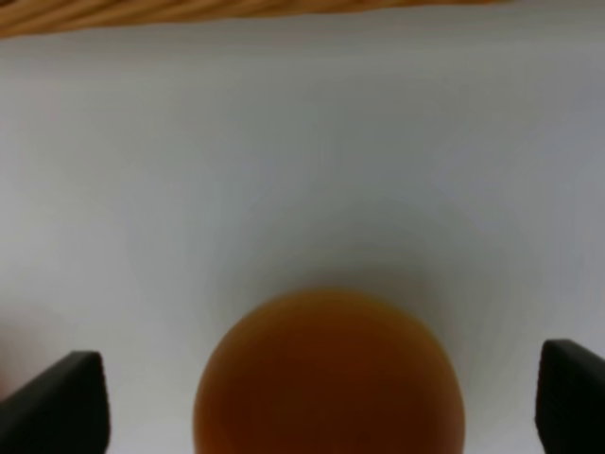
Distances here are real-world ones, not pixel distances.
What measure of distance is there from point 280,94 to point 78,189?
70mm

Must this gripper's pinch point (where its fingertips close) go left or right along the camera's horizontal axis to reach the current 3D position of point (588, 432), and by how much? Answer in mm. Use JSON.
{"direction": "right", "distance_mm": 45}

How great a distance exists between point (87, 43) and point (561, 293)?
6.51 inches

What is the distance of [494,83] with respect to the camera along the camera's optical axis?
0.175 metres

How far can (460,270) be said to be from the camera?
176 mm

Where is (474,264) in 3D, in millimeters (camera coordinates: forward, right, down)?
(175, 53, 10)

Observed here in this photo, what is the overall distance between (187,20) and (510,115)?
10.2cm

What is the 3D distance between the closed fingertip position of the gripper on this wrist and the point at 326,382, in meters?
0.011

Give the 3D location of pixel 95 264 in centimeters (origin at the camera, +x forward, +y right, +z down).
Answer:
(18.0, -6.4, 1.0)

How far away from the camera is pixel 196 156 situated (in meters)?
0.179

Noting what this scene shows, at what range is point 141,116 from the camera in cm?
18.0

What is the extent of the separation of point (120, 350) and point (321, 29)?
118 mm

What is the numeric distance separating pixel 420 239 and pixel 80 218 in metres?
0.106

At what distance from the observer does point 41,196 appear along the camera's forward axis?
18.1 cm

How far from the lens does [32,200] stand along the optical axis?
18.1cm

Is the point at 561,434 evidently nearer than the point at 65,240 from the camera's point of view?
Yes

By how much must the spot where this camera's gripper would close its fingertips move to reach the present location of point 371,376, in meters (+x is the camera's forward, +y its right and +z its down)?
(0.010, 0.011, 0.002)

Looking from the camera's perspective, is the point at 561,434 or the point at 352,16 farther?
the point at 352,16

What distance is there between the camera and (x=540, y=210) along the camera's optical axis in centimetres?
17.5

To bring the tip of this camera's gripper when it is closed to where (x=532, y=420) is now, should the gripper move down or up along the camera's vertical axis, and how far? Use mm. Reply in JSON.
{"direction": "down", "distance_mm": 27}

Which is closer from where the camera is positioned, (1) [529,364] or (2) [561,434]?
(2) [561,434]

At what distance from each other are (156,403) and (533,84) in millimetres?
152

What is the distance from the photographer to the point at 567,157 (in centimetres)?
17.4

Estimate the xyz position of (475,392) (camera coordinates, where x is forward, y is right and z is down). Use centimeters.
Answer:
(17.5, 5.4, 4.9)

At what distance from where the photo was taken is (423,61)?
17.6cm
